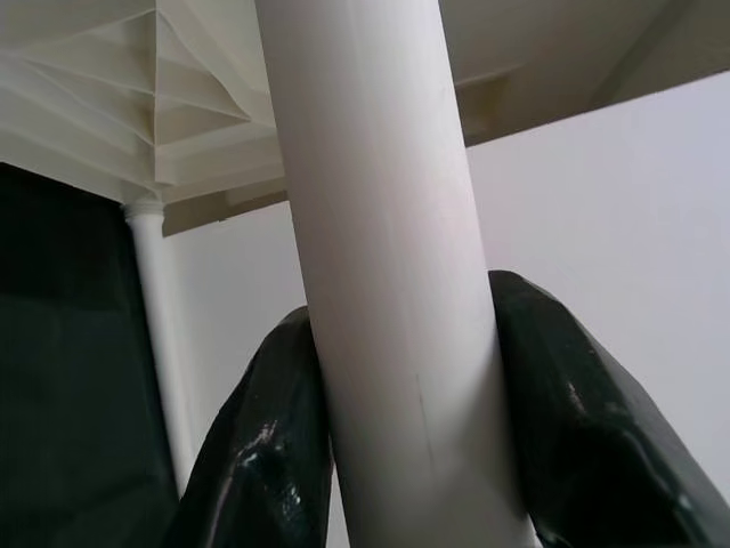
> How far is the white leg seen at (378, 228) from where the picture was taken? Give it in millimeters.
Roughly 68 mm.
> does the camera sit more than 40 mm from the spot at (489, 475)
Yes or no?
yes
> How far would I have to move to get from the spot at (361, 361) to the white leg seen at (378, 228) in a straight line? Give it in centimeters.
It's about 2.0 cm.
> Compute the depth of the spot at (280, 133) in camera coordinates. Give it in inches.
About 3.0 in.
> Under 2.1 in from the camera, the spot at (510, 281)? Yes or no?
no
